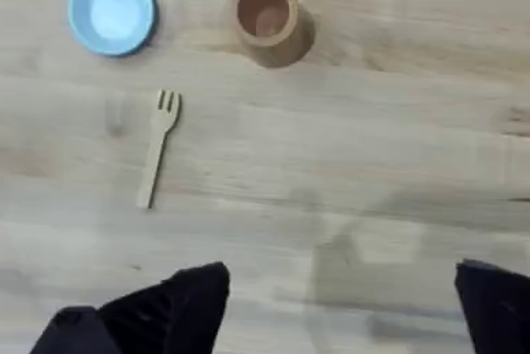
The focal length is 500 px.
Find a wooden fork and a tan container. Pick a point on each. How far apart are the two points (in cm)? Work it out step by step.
Wooden fork: pixel (158, 147), depth ≈ 47.6 cm
Tan container: pixel (271, 29), depth ≈ 45.9 cm
Difference across the image ≈ 15.2 cm
Depth difference = 47.6 - 45.9 = 1.7 cm
Distance = √(difference across the image² + depth difference²) = √(15.2² + 1.7²) = 15.3 cm
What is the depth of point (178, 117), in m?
0.477
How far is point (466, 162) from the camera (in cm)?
47.3
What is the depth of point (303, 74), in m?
0.473
